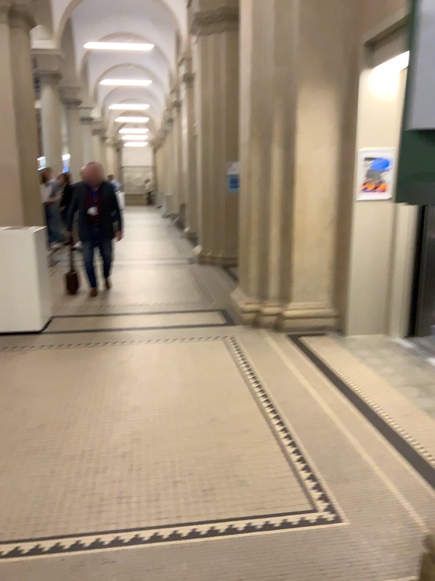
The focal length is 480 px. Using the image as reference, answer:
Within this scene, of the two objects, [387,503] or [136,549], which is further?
[387,503]

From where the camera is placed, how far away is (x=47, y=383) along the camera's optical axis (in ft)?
11.7

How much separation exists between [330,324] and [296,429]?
2078mm

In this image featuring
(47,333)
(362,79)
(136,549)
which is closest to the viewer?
(136,549)

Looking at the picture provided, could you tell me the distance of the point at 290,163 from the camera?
465cm

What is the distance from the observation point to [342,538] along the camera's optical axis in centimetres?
200

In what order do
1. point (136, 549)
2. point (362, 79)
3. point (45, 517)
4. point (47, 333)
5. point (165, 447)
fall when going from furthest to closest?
1. point (47, 333)
2. point (362, 79)
3. point (165, 447)
4. point (45, 517)
5. point (136, 549)

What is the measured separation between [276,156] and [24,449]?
335 centimetres

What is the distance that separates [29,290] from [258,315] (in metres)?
2.23

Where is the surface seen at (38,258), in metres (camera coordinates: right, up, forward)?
(-1.77, 0.29, 4.73)

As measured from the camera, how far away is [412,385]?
11.5 feet

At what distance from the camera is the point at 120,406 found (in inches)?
126

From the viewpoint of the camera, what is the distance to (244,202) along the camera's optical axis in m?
4.93

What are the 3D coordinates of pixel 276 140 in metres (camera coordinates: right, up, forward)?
(0.56, 1.42, 4.62)

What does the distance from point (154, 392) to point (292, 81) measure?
3.10 m

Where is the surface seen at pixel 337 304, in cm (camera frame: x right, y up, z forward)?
(118, -15, 478)

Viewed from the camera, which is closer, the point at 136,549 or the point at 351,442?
the point at 136,549

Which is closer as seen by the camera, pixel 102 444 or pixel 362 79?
pixel 102 444

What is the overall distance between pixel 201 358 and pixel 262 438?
133cm

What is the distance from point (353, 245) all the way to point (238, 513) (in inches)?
117

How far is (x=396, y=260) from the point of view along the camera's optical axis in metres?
4.51

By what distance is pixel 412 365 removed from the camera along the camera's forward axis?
3.93 meters

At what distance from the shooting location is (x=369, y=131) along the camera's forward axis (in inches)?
171
